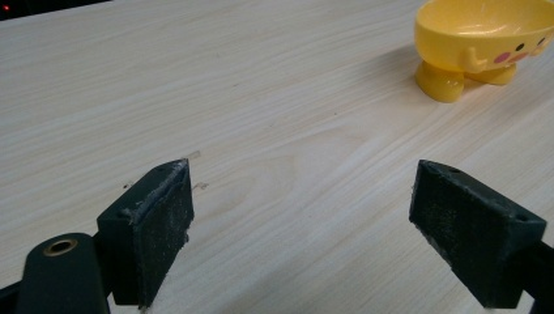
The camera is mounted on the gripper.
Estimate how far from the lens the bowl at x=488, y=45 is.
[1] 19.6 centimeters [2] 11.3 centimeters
[1]
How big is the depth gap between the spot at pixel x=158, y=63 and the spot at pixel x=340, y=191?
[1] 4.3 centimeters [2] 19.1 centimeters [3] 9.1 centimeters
[3]
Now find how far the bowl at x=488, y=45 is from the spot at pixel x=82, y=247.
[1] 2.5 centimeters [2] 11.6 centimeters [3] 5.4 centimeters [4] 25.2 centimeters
[4]
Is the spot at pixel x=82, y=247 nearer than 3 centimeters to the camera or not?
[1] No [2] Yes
[1]
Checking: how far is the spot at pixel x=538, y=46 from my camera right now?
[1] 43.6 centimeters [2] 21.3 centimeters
[2]
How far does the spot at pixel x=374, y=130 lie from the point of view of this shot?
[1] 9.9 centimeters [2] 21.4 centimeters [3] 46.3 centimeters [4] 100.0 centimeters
[2]
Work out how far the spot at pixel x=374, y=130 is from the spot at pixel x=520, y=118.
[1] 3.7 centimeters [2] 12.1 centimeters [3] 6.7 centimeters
[2]
